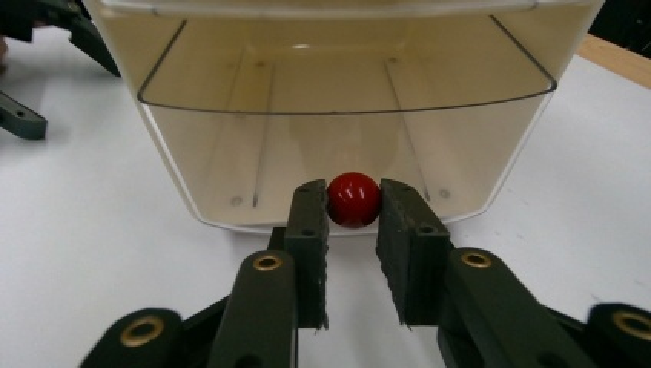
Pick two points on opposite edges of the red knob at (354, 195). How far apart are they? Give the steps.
Real span ≈ 1.7 cm
Endpoints: (354, 172), (354, 227)
Span in the image = 227 - 172 = 55 px
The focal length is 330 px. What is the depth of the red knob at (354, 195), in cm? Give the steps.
Depth = focal length · real span / span in the image = 330 · 1.7 / 55 = 10.2 cm
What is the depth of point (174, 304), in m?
0.14
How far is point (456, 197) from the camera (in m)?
0.15
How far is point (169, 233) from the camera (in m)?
0.16
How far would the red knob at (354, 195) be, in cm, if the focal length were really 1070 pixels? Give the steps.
Depth = focal length · real span / span in the image = 1070 · 1.7 / 55 = 33.1 cm
